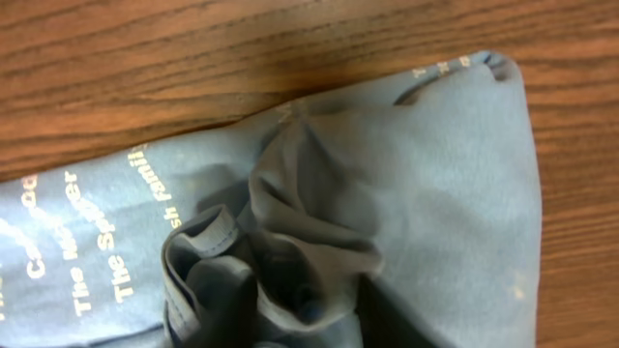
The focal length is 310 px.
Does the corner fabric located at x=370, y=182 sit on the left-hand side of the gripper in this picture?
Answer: No
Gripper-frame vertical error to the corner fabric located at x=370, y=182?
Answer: I'd say 0.9 inches up.
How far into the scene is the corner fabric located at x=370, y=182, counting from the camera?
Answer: It's about 4.4 inches away.
